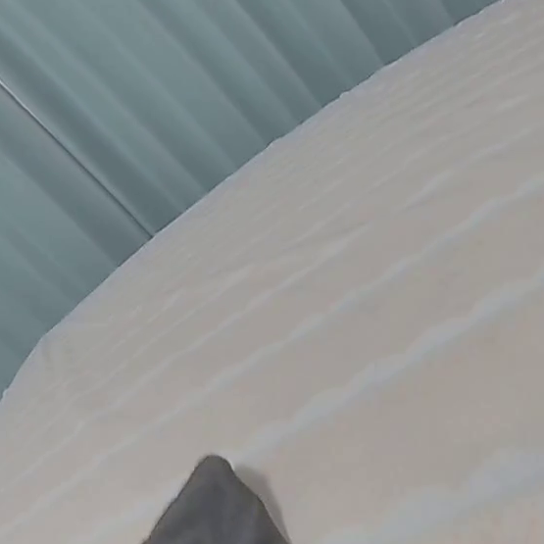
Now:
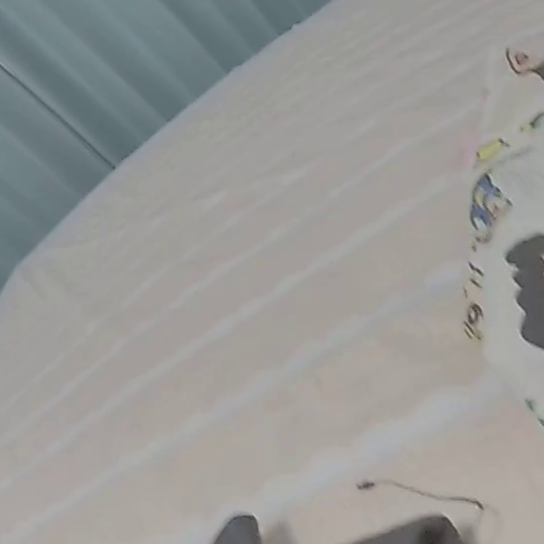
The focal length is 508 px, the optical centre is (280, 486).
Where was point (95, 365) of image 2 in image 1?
[69, 478]
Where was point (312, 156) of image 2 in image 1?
[360, 222]
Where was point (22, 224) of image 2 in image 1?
[55, 292]
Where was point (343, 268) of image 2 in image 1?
[408, 387]
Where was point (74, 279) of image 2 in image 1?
[80, 359]
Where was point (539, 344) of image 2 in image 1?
out of view
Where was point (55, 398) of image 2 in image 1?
[24, 511]
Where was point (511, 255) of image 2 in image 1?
out of view
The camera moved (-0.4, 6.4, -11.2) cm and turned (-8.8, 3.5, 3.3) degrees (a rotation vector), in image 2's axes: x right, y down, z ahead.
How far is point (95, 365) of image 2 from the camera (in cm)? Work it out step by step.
In image 1: (69, 478)
Lens distortion: too large to triangulate
Depth: about 45.6 cm
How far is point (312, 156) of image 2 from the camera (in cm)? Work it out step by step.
In image 1: (360, 222)
Lens distortion: too large to triangulate
Depth: about 40.0 cm
